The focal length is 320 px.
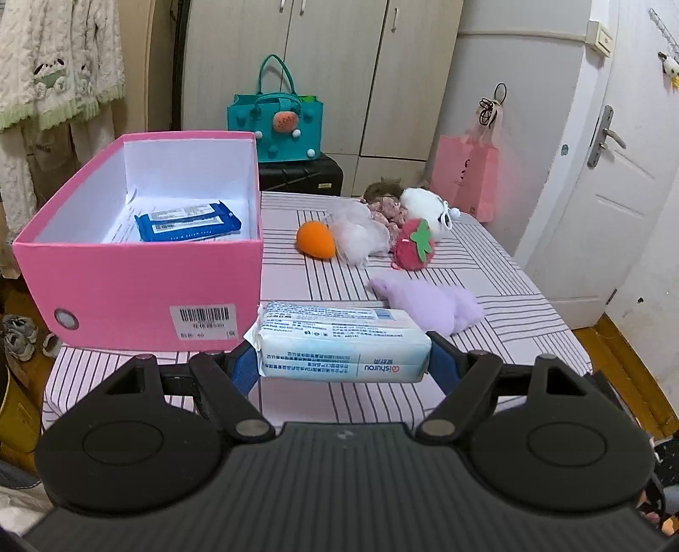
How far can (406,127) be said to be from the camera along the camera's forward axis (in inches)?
48.98

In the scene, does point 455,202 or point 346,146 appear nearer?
point 455,202

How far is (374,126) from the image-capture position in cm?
119.8

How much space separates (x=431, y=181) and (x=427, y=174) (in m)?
0.17

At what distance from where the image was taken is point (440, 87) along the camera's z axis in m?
1.17

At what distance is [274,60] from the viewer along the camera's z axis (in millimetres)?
914

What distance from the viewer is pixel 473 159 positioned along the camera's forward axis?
1.00m

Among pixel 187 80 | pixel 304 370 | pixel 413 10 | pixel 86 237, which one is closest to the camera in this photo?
pixel 304 370

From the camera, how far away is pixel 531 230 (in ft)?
2.87

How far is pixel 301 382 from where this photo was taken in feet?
0.78

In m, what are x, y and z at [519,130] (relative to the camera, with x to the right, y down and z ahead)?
(0.574, -0.427, 0.853)

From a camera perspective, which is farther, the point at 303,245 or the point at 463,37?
the point at 463,37

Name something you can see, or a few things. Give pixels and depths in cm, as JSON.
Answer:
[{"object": "pink paper bag", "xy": [467, 178], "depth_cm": 102.8}, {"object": "pink box", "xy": [140, 280], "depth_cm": 18.0}, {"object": "purple plush", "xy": [429, 304], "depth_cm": 27.5}, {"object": "orange toy", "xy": [315, 240], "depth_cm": 36.5}, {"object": "white plush", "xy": [427, 206], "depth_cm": 42.8}, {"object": "teal bag", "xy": [276, 123], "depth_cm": 86.5}]

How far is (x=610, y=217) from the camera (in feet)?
2.95

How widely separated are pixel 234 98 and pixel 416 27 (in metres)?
0.76

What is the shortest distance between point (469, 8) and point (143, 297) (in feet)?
4.99

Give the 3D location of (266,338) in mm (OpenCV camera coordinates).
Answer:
(-31, 31, 124)

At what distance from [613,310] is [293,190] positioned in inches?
68.63
